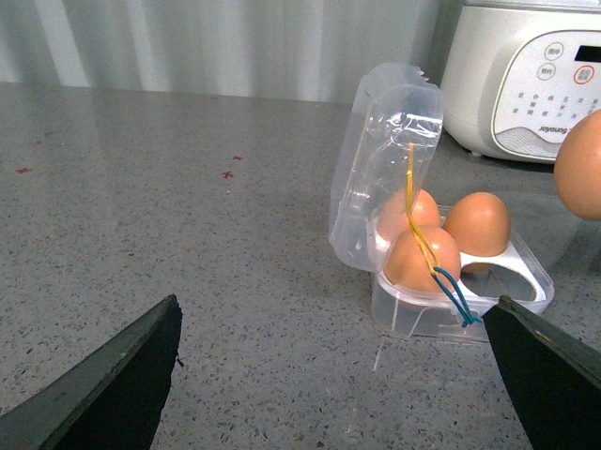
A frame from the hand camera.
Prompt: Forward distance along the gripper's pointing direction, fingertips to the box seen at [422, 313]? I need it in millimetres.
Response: Something like 80 millimetres.

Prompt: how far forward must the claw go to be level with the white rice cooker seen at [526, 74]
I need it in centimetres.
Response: Still 34.9 centimetres.

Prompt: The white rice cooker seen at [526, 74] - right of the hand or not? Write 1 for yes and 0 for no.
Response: 1

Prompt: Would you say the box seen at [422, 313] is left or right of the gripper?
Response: Going by the photo, right.

